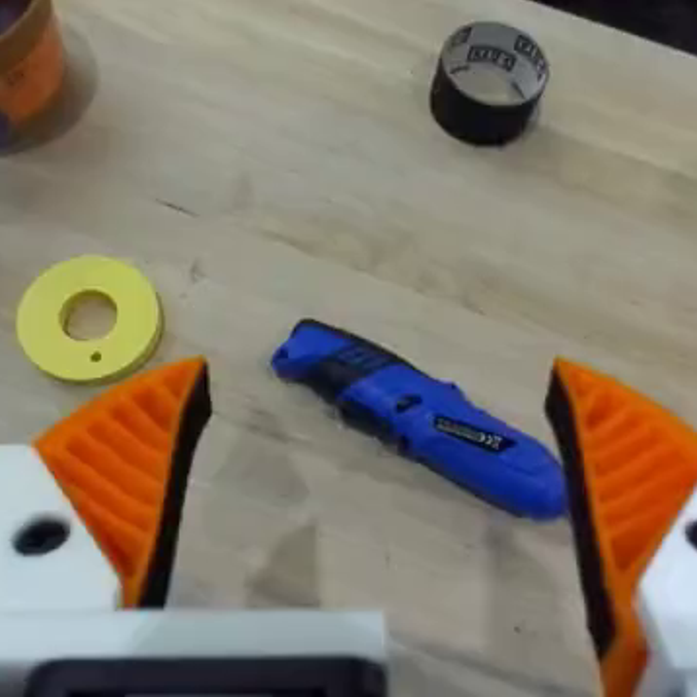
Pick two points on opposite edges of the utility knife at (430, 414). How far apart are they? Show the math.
Actual size ≈ 5.2 cm
Edges: (407, 456), (448, 383)
Size in the image = √((448 − 407)² + (456 − 383)²) = 84 px
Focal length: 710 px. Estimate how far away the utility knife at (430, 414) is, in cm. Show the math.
Depth = focal length × actual size ÷ size in the image = 710 × 5.2 ÷ 84 = 44.0 cm
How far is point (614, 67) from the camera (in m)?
0.612
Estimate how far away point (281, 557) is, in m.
0.434
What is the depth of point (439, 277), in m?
0.518
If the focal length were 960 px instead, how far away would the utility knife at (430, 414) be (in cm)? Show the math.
Depth = focal length × actual size ÷ size in the image = 960 × 5.2 ÷ 84 = 59.4 cm
